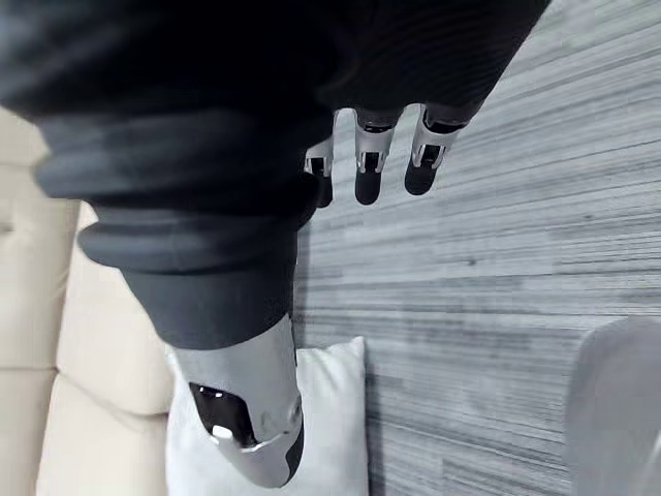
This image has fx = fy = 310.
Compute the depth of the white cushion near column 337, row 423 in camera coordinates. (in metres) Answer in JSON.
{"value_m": 0.571}
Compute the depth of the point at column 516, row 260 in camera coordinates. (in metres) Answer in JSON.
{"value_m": 0.508}
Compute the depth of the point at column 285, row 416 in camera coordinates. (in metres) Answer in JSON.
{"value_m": 0.077}
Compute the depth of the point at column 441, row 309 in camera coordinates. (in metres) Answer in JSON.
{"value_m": 0.565}
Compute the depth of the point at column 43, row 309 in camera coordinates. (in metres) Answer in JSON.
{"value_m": 0.863}
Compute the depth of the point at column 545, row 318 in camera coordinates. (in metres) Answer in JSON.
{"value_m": 0.468}
